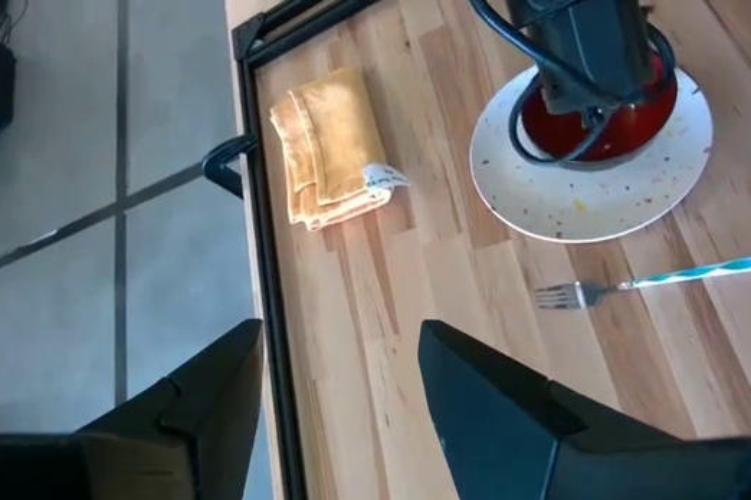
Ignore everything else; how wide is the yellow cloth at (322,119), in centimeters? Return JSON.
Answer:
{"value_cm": 12.7}
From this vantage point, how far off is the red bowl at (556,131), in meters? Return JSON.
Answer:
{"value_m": 0.426}
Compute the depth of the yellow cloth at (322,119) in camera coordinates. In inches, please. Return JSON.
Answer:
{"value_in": 23.2}
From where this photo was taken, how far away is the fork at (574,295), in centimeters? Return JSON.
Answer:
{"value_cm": 43.1}
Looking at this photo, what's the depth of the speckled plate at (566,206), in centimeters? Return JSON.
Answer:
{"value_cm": 45.3}
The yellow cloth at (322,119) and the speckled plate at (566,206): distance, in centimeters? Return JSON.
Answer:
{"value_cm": 29.8}
